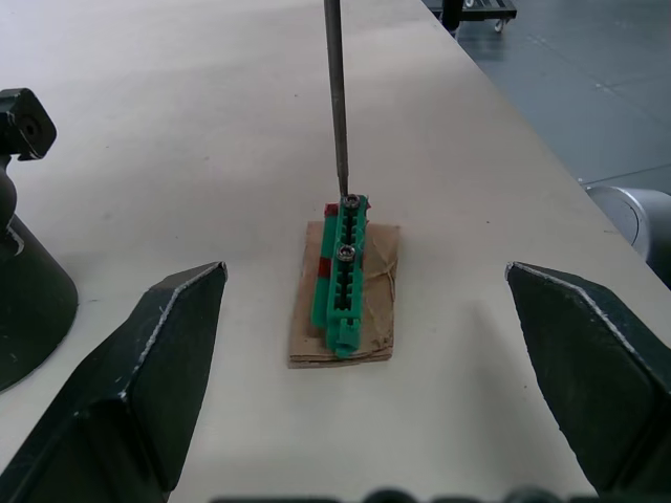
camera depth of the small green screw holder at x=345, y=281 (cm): 11.3
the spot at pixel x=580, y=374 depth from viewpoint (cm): 7.3
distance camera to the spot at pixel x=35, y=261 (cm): 10.5
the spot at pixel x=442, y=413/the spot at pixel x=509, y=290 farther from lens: spot at pixel x=509, y=290
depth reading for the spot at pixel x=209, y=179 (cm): 16.1
